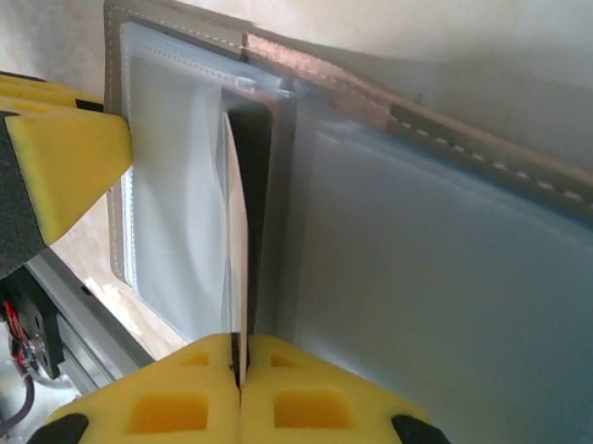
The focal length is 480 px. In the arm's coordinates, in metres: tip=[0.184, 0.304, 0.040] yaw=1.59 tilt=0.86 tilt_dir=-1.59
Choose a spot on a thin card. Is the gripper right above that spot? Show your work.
Thin card: at (242, 225)
Where the gripper would land: (329, 304)
Offset right in the image ~ -0.022 m
Offset up in the image ~ 0.014 m
Image right, in the arm's axes = (cos(yaw), sin(yaw)) = (cos(1.59), sin(1.59)) = (-0.019, 1.000)
Image up, in the arm's axes = (-sin(yaw), cos(yaw)) = (-1.000, -0.019)
Move = offset right * image right + offset up * image up = -0.022 * (-0.019, 1.000) + 0.014 * (-1.000, -0.019) = (-0.014, -0.022) m
Goal = tip + move = (0.184, 0.304) + (-0.014, -0.022) = (0.170, 0.282) m
Length of the move = sqrt((-0.014)**2 + (-0.022)**2) = 0.026 m
Lined up (within 0.02 m)? 0.026 >= 0.02, so no
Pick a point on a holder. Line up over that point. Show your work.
Holder: at (459, 296)
Where the gripper would land: (329, 304)
Offset right in the image ~ 0.026 m
Offset up in the image ~ 0.017 m
Image right, in the arm's axes = (cos(yaw), sin(yaw)) = (cos(1.59), sin(1.59)) = (-0.019, 1.000)
Image up, in the arm's axes = (-sin(yaw), cos(yaw)) = (-1.000, -0.019)
Move = offset right * image right + offset up * image up = 0.026 * (-0.019, 1.000) + 0.017 * (-1.000, -0.019) = (-0.017, 0.026) m
Goal = tip + move = (0.184, 0.304) + (-0.017, 0.026) = (0.167, 0.330) m
Length of the move = sqrt((-0.017)**2 + 0.026**2) = 0.031 m
Lined up before the move (within 0.02 m)? 0.031 >= 0.02, so no
